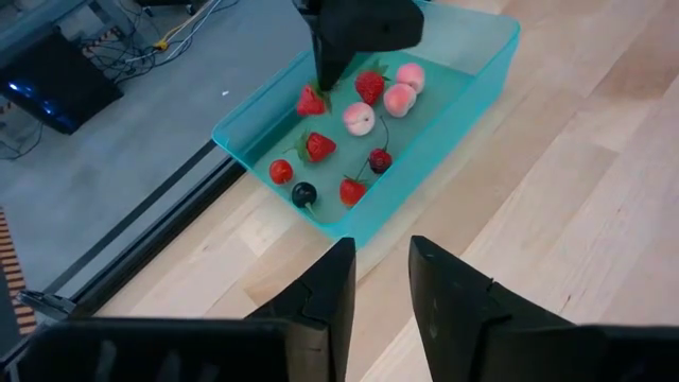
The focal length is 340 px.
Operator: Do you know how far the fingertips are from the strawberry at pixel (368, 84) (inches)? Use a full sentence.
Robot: The distance separating the strawberry at pixel (368, 84) from the fingertips is 11.8in.
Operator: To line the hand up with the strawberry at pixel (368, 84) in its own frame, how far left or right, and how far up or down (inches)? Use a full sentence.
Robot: To line the gripper up with the strawberry at pixel (368, 84) in its own frame, it should move 0.7in to the right and 1.6in up.
